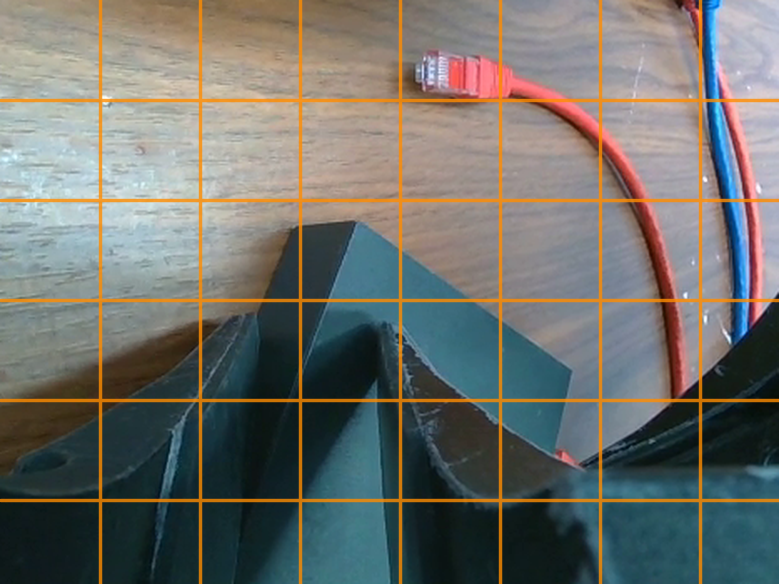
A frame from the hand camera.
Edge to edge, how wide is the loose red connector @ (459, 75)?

Close to 1.2 centimetres.

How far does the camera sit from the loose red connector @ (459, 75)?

Maybe 20.0 centimetres.

